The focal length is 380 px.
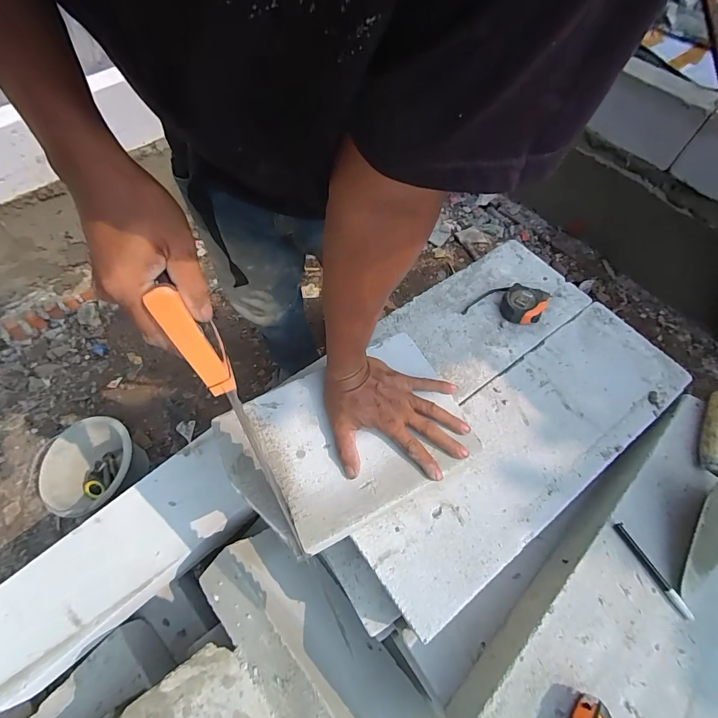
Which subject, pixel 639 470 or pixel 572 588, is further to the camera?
pixel 639 470

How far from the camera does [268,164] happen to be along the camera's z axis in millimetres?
308

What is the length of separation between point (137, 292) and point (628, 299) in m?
1.635

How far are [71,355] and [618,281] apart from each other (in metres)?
2.007

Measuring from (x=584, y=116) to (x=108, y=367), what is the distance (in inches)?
59.61

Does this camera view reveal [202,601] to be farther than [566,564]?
Yes

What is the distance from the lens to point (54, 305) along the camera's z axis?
4.714 ft

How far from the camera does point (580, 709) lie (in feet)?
1.373

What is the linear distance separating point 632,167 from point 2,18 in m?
1.602

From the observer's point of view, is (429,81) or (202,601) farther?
(202,601)

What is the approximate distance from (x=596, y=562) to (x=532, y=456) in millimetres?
149

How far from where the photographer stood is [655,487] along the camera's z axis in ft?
1.821

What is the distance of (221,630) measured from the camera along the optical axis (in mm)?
857

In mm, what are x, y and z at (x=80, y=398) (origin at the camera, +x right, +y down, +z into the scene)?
(-932, 131, 1282)

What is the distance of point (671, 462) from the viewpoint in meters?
0.566

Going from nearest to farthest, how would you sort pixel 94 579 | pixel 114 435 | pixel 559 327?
pixel 559 327 → pixel 94 579 → pixel 114 435

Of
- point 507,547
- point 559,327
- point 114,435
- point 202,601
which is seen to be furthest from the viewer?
point 114,435

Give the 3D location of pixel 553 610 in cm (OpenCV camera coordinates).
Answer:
(24.3, 31.4, 47.9)

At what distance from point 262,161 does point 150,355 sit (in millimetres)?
1240

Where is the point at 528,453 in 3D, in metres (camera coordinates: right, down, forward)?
(0.252, 0.141, 0.571)

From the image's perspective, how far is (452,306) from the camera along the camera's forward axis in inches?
27.34

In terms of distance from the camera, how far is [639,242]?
134.3 centimetres

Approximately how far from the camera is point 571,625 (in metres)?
0.473
